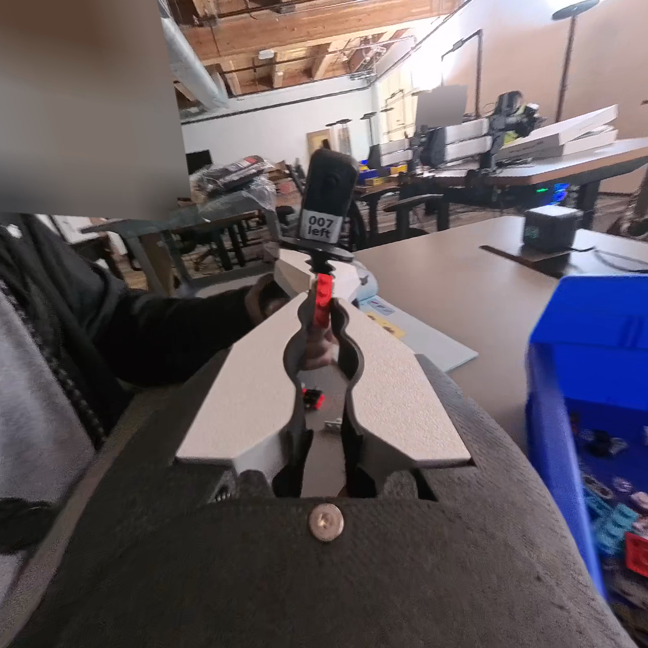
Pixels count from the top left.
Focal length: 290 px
The spot at 447,349 has a depth from the camera of three hundred sixteen millimetres.
Out of the spot at 537,490 and the spot at 536,126, closest to the camera is the spot at 537,490.
Of the spot at 569,396 and the spot at 646,113, the lower depth value goes to the spot at 569,396.
The camera sees the spot at 503,115 at a depth of one thousand ninety-nine millimetres.
